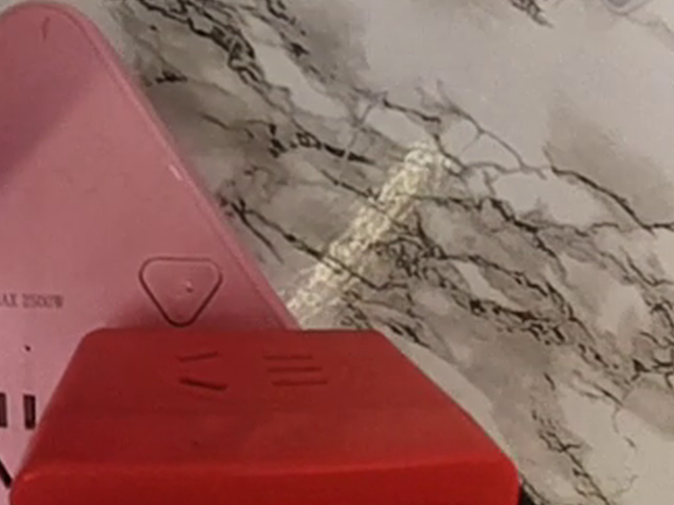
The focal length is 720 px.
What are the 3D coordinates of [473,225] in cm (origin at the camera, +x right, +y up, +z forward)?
(3.7, 0.7, 19.5)

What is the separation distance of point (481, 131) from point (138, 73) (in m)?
0.097

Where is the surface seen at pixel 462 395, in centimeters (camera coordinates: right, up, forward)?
(3.4, -3.8, 18.7)

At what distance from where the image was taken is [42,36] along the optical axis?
13.6 centimetres

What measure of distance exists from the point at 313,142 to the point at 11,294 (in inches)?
3.55

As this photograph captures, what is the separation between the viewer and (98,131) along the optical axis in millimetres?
138

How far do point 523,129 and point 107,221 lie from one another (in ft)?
0.399

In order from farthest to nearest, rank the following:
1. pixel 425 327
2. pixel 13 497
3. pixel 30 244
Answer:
pixel 425 327 > pixel 30 244 > pixel 13 497

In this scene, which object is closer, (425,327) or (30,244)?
(30,244)

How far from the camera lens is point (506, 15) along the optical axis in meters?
0.206

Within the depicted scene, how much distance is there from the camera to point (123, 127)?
0.139 metres

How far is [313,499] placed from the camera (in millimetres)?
75

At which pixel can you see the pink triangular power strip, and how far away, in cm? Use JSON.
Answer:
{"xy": [5, 252], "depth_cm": 13.4}

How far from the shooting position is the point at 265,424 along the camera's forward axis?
85mm

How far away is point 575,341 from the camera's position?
195mm

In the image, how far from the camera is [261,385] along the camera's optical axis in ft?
0.325

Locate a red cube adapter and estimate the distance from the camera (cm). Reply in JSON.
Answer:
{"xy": [273, 479], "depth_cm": 7.4}

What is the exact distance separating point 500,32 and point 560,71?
0.072ft

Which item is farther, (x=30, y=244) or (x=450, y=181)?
(x=450, y=181)
